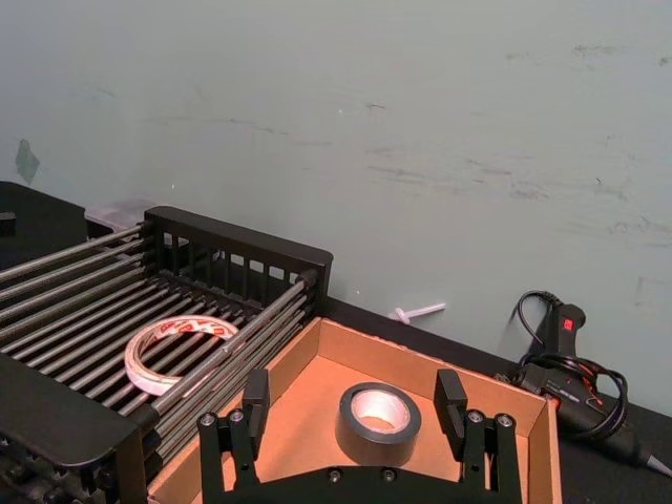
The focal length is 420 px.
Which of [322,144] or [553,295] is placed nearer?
[553,295]

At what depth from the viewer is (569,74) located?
331 mm

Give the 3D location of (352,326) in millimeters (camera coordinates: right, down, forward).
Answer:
(15, 73, 446)

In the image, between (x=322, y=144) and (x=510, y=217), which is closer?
(x=510, y=217)

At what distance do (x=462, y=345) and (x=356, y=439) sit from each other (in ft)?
0.648

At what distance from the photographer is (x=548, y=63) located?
0.335 meters

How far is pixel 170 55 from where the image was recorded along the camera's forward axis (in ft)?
1.630

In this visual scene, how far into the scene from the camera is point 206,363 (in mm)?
245

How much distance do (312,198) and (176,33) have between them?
0.255m

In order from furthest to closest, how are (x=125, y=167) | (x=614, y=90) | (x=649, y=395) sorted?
(x=125, y=167) → (x=649, y=395) → (x=614, y=90)

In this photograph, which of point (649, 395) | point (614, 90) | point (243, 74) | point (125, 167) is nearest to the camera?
point (614, 90)

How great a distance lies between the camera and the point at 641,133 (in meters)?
0.323

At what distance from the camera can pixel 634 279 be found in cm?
35.6

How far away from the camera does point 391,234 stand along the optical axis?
0.445 metres

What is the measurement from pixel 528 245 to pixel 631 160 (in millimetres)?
105

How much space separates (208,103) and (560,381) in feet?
1.539

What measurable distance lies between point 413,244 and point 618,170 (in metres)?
0.191

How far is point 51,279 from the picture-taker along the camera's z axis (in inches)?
13.57

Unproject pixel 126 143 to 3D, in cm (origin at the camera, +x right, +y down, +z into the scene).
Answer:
(-29.9, -16.2, 57.9)

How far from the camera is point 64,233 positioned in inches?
22.38

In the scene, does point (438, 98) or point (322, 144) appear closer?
point (438, 98)

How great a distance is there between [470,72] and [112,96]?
47.4cm

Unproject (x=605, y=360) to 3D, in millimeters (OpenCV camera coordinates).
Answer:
(252, 97, 386)
